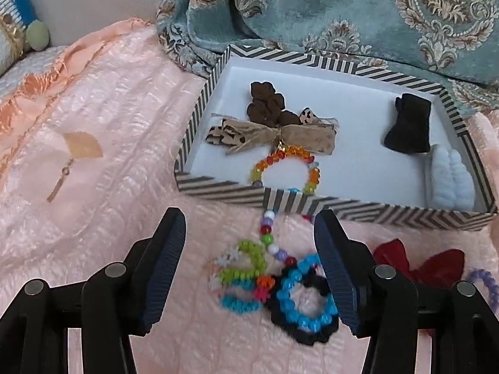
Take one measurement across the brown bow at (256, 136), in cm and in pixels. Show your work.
Actual size ≈ 13.3 cm
Edge pixels: (207, 134), (334, 140)
Size in pixels = √((334 - 207)² + (140 - 134)²) = 127 px
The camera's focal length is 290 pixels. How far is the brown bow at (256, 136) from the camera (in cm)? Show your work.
Depth = focal length · actual size / size in pixels = 290 · 13.3 / 127 = 30.4 cm
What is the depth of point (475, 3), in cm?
33.1
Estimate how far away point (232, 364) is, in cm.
16.5
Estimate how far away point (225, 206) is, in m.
0.262
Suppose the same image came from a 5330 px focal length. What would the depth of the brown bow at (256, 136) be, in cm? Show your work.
Depth = focal length · actual size / size in pixels = 5330 · 13.3 / 127 = 558.2 cm
